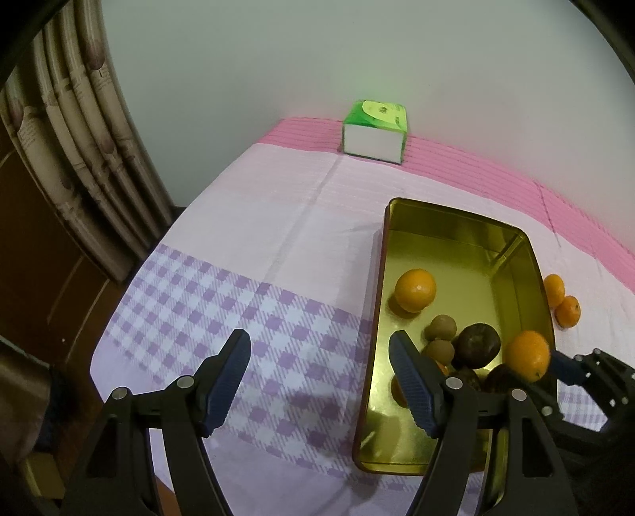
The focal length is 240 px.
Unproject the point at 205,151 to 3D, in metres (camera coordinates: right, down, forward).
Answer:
(-0.335, -0.349, 0.611)

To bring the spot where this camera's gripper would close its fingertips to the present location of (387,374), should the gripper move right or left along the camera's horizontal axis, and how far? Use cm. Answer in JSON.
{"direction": "right", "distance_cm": 5.5}

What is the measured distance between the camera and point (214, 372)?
0.255 feet

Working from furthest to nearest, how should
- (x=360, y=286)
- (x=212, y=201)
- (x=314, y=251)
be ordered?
(x=212, y=201) → (x=314, y=251) → (x=360, y=286)

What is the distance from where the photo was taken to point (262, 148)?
1.211ft

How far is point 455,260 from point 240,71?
542 millimetres

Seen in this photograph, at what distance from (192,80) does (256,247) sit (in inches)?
21.18

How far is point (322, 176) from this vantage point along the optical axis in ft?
1.035

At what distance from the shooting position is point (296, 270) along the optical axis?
0.760 feet

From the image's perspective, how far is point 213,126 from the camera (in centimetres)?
52.7

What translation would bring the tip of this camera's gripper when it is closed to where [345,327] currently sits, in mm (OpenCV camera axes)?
(24, 14, 69)

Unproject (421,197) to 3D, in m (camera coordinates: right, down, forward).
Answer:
(0.137, -0.094, 0.292)

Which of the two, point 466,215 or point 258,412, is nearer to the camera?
point 258,412

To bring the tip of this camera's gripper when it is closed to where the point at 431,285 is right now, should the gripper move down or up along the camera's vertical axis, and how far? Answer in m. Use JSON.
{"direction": "up", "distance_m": 0.020}

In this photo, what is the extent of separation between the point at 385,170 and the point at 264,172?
0.174 metres

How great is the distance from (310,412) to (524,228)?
368 mm

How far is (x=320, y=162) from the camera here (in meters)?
0.335

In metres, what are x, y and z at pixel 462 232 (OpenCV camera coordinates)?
(0.158, -0.039, 0.232)

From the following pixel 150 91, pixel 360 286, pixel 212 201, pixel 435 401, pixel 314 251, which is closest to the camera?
pixel 435 401

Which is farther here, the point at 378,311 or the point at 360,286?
the point at 360,286

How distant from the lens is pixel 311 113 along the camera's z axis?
43.0cm

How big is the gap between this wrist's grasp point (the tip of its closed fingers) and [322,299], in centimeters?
8.4

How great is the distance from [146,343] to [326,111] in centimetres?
48.7

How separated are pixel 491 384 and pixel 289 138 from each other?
0.446 metres

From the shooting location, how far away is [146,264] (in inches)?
9.57

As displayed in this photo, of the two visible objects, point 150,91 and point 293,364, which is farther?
point 150,91

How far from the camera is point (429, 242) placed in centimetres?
24.6
